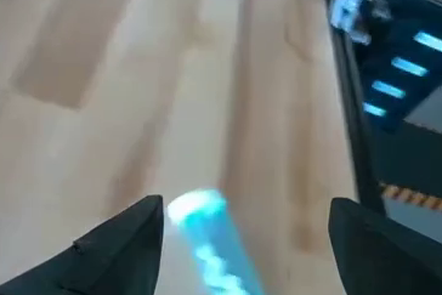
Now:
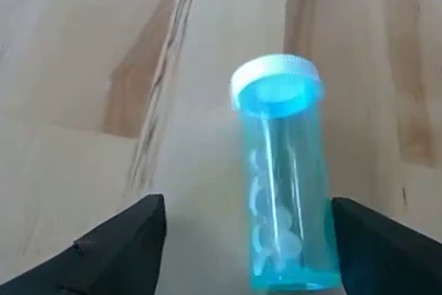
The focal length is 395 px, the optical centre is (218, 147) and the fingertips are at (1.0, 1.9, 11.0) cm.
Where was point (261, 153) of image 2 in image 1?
[205, 243]
